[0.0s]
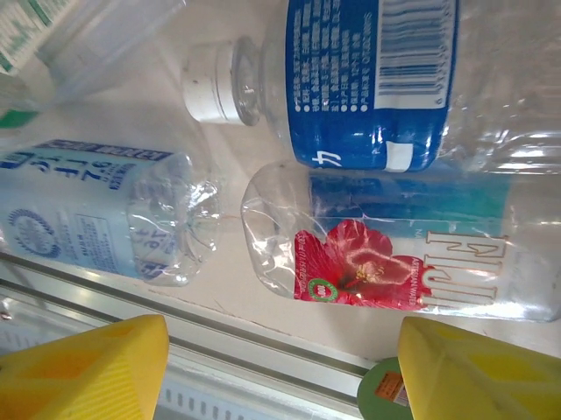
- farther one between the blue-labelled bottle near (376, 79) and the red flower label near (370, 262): The red flower label.
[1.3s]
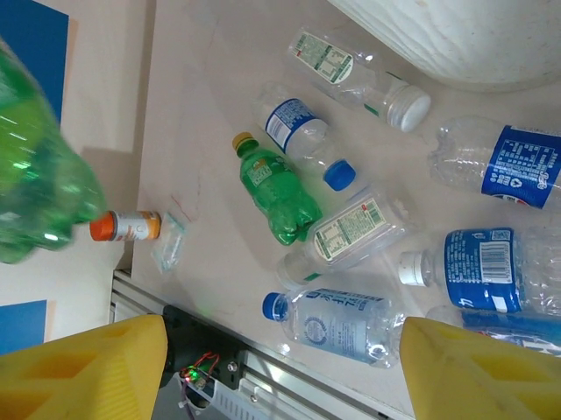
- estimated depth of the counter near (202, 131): 0.567 m.
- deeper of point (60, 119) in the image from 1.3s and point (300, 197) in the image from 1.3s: Point (60, 119) in the image from 1.3s.
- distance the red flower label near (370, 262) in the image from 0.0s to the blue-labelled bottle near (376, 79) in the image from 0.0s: 0.065 m.
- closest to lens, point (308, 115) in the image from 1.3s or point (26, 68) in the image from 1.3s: Point (308, 115) in the image from 1.3s.
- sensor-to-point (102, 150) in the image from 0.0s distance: 0.171 m.
